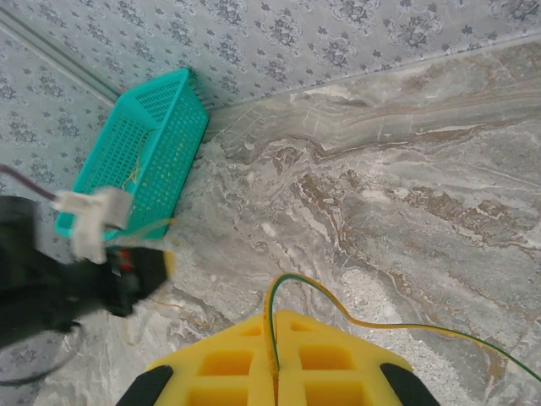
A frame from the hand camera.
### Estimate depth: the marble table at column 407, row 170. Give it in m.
0.392 m or so.

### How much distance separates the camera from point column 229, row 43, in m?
It's roughly 0.543 m from the lens.

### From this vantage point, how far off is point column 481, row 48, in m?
It's roughly 0.403 m from the lens.

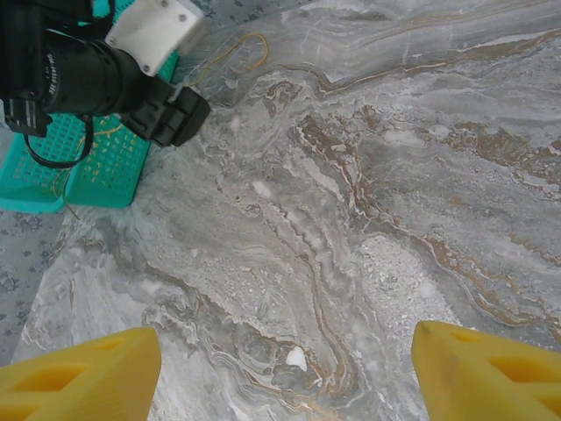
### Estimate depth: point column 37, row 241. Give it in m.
0.642 m or so.

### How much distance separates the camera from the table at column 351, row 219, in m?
It's roughly 0.315 m from the lens.

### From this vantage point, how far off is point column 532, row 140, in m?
It's roughly 0.254 m from the lens.

